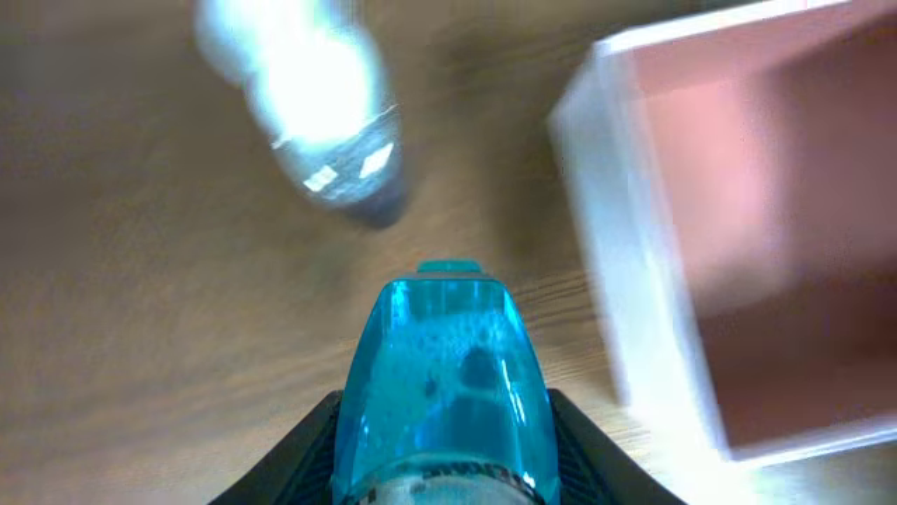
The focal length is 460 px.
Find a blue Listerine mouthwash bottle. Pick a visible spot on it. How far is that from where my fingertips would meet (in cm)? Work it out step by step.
Where the fingertips would meet: at (445, 414), depth ~ 9.5 cm
Blue Listerine mouthwash bottle: at (446, 425), depth ~ 6.9 cm
Forward = object depth - fingertip depth = 6.9 - 9.5 = -2.6 cm
Right of the fingertips ~ 0.0 cm
Down from the fingertips ~ -0.8 cm
Total distance = sqrt(forward**2 + right**2 + down**2) = sqrt((-2.6)**2 + 0.0**2 + (-0.8)**2) = 2.7 cm
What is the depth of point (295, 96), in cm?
15.9
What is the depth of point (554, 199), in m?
0.288
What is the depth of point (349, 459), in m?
0.069
